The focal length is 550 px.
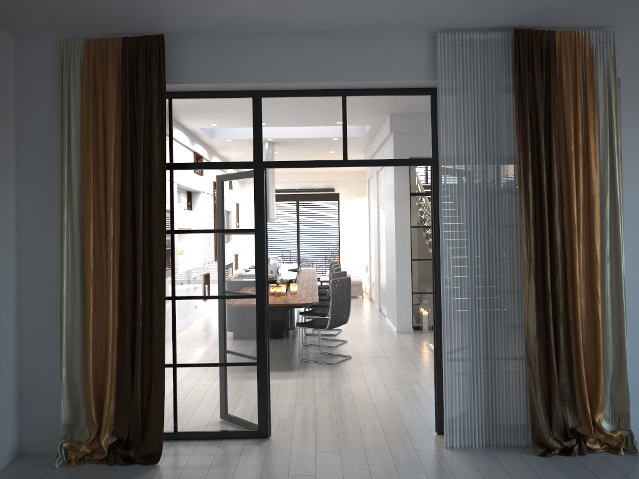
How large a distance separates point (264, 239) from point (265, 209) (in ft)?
0.76

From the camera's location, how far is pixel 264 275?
14.1 ft

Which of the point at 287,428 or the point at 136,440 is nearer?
the point at 136,440

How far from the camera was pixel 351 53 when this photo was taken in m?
4.10

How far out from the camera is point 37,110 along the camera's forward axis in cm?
407

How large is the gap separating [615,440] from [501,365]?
3.02ft

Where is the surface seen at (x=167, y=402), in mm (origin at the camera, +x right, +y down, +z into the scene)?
(-1177, 1376, 4285)

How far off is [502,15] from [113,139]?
113 inches

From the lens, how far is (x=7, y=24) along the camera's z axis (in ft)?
12.6

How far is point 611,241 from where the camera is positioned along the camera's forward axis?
4.04 metres

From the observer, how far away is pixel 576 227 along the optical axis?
13.0ft

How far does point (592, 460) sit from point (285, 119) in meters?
3.28

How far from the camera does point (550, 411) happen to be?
12.8 feet

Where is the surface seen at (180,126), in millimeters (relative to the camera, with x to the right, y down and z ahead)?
(-1085, -764, 4304)

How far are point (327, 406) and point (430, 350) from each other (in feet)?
8.57

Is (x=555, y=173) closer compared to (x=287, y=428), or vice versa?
(x=555, y=173)

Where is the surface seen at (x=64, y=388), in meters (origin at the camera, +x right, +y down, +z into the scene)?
(-1.81, 1.16, 3.92)

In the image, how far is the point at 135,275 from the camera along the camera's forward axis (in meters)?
3.99

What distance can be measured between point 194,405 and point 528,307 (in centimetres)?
261

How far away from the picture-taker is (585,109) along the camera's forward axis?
4059mm
